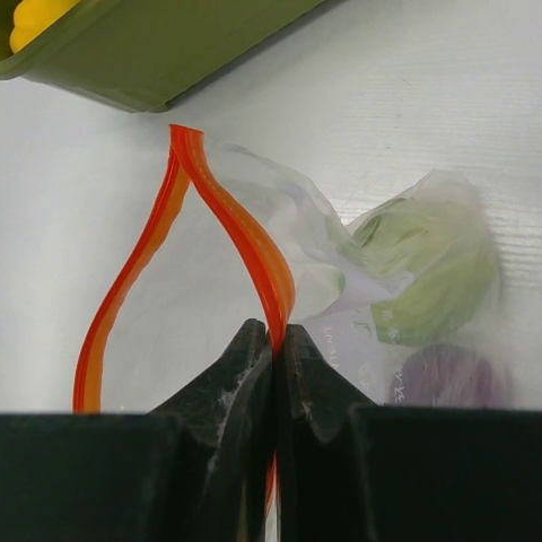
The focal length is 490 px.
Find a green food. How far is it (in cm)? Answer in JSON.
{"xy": [443, 251], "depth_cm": 32.5}
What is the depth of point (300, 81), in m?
0.424
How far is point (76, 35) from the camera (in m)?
0.334
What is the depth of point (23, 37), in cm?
39.4
